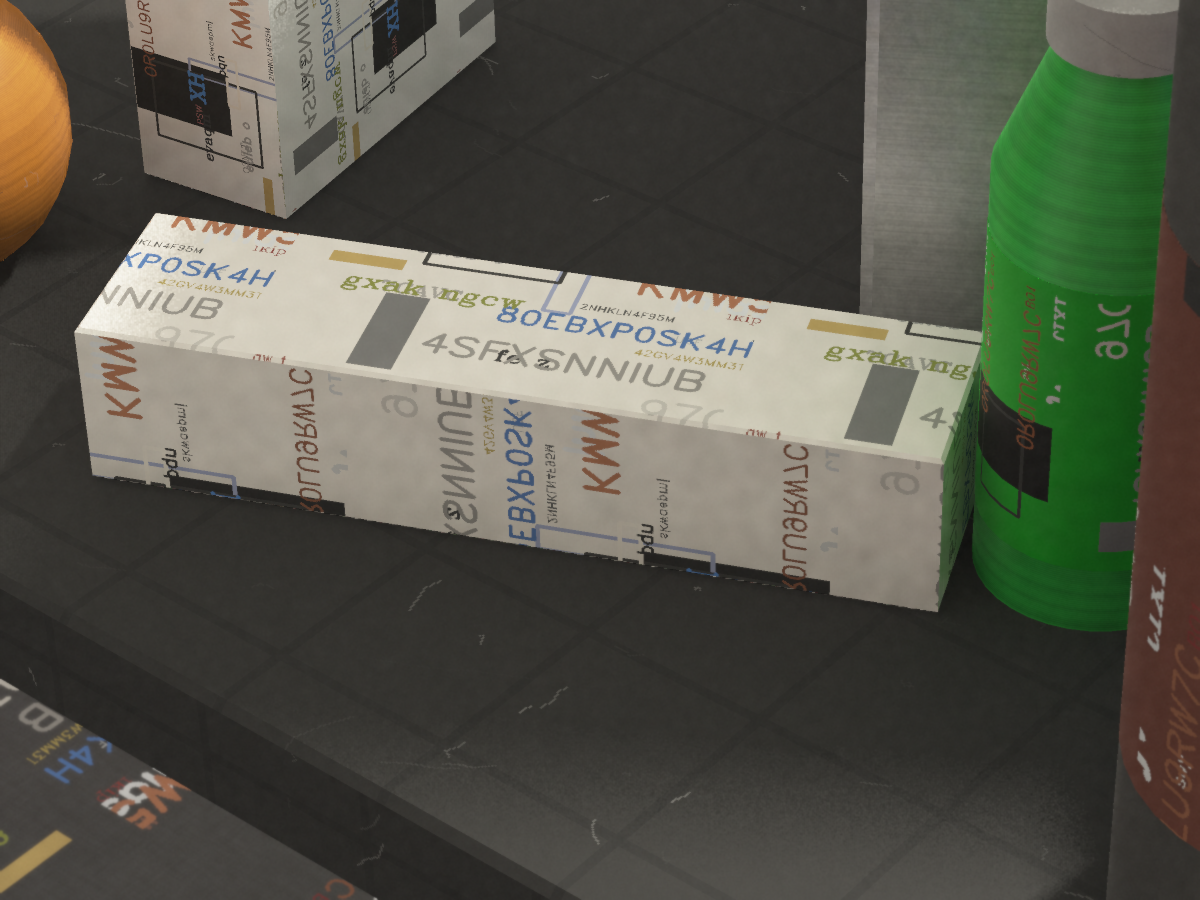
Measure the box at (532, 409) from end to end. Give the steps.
True size ≈ 18.2 cm
Opposite edges: (76, 342), (974, 474)
Size in pixels = √((974 - 76)² + (474 - 342)²) = 908 px
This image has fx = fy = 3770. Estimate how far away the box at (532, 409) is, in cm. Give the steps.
Distance = focal length × true size / size in pixels = 3770 × 18.2 / 908 = 75.6 cm
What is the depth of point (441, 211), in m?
0.857
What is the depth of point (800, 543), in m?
0.737
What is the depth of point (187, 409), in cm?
76.1
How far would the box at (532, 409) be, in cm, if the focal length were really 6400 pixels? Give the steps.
Distance = focal length × true size / size in pixels = 6400 × 18.2 / 908 = 128.3 cm
